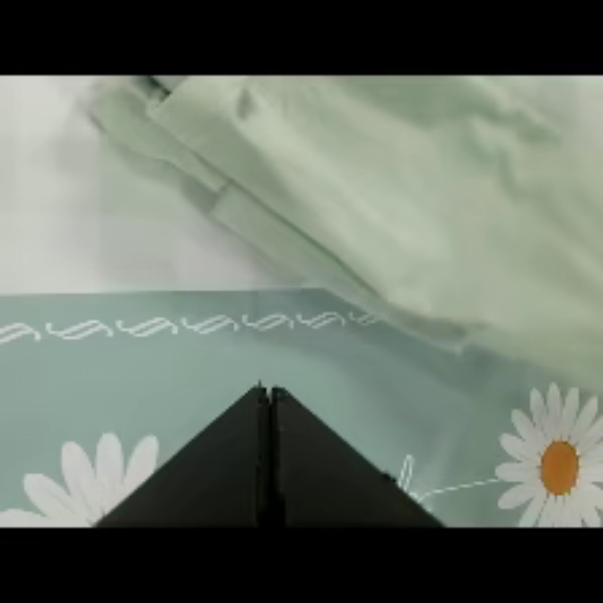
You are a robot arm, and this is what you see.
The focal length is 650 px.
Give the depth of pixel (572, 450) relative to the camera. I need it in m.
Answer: 0.464 m.
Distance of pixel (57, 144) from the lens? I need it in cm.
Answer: 32.3 cm.
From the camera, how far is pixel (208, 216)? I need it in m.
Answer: 0.355 m.
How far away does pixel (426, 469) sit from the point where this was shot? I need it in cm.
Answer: 40.9 cm.
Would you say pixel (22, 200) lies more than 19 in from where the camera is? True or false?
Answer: False.
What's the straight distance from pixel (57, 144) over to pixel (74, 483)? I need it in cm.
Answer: 16.9 cm.
